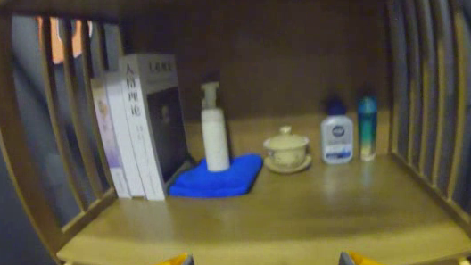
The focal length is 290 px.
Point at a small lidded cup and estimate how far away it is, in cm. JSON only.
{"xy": [286, 148], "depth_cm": 49.7}
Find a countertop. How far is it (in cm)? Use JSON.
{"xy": [272, 221], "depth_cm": 36.3}
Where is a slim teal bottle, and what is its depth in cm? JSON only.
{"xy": [367, 128], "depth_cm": 53.4}
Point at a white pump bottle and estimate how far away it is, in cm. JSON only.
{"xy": [214, 128], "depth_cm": 51.9}
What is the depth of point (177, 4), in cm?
42.8
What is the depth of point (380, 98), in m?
0.530
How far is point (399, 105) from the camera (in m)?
0.493
